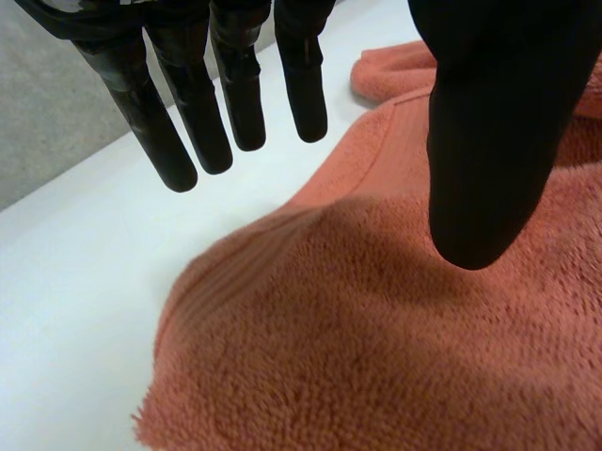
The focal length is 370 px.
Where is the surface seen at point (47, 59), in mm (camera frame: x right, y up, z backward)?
(-353, 235, -508)

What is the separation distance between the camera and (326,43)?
55.0 cm

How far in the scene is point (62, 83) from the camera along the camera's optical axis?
1.728 feet

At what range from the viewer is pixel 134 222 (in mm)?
336

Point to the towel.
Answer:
[376,357]

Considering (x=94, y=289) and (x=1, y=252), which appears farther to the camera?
(x=1, y=252)

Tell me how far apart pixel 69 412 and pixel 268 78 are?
45.3cm

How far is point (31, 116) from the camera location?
516 millimetres

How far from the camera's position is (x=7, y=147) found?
1.671 feet

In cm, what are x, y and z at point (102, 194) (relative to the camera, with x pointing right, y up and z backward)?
(-22.9, 4.0, -42.1)

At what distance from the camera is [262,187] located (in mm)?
300

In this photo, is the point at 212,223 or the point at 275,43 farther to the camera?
the point at 275,43

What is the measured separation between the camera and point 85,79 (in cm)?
54.2

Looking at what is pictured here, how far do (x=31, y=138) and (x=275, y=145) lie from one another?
405 mm

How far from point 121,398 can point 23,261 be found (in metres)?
0.243

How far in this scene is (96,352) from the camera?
0.747 feet

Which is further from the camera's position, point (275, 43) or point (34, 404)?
point (275, 43)

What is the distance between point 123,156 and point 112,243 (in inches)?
8.83
